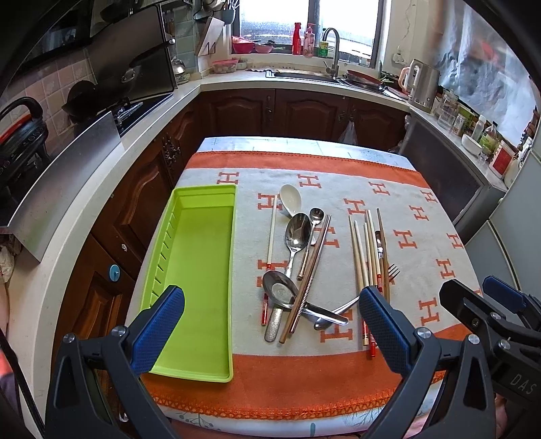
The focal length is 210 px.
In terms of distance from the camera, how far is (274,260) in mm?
316

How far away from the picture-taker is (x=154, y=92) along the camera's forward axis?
67.8 centimetres

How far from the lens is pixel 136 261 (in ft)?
1.46

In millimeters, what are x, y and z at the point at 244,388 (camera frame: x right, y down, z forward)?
(-30, 192, 196)

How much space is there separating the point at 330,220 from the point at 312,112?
0.77 metres

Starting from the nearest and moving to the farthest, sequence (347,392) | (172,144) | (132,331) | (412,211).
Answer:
(132,331) → (347,392) → (412,211) → (172,144)

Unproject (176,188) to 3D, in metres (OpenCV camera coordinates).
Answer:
(-0.168, -0.073, 0.345)

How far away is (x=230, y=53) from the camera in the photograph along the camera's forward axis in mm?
1011

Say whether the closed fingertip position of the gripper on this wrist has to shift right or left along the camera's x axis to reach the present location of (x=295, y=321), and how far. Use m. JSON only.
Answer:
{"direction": "right", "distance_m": 0.033}

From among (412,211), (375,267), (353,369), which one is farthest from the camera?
(412,211)

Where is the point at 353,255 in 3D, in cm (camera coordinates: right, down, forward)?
(14.0, 4.4, 32.5)

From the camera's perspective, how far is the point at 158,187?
56.5 centimetres

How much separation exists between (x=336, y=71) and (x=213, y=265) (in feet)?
4.59

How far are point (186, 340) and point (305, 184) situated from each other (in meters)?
0.37

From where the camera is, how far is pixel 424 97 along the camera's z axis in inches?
29.42

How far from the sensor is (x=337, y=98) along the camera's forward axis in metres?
0.83

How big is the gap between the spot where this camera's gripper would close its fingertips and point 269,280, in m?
0.14

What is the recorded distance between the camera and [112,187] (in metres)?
0.32

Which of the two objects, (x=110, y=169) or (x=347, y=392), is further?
(x=110, y=169)

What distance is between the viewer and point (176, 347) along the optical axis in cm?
22.2

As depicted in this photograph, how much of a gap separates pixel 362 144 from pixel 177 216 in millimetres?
1061

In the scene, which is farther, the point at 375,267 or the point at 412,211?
the point at 412,211

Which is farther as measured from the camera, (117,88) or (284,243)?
(117,88)

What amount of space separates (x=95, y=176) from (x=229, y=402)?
452 mm

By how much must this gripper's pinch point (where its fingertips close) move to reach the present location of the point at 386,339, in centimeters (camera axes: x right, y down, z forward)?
(5.3, 1.5, -5.8)

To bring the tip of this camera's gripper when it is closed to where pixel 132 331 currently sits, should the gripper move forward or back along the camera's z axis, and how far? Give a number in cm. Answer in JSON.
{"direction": "back", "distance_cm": 6.5}

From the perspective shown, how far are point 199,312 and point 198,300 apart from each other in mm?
18
